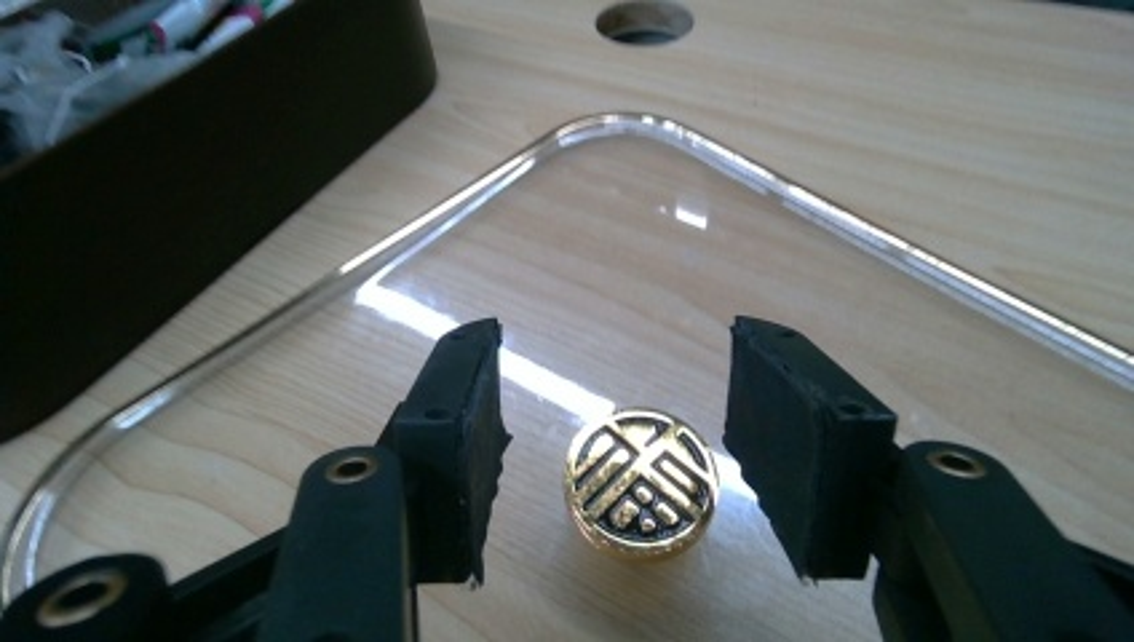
1. Ignore everything else; how wide is the gold knob near (637,482)? Roughly is fine.
~4 cm
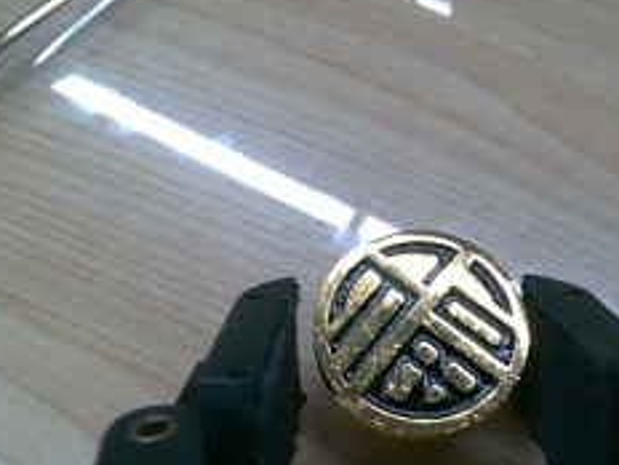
2. Ignore everything else; how wide is the round gold-and-black token near (422,330)? Roughly is fine.
~3 cm
